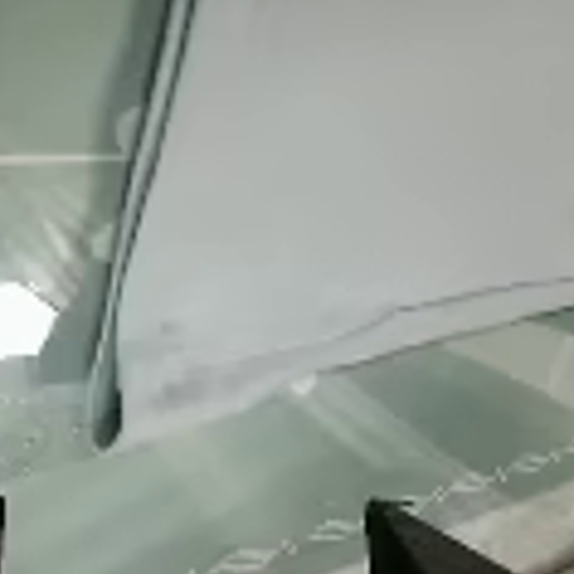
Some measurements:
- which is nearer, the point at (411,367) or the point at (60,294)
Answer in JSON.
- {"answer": "point at (60,294)"}
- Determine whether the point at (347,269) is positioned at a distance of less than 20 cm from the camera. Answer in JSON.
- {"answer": false}
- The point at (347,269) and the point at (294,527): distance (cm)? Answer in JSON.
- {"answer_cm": 8.3}
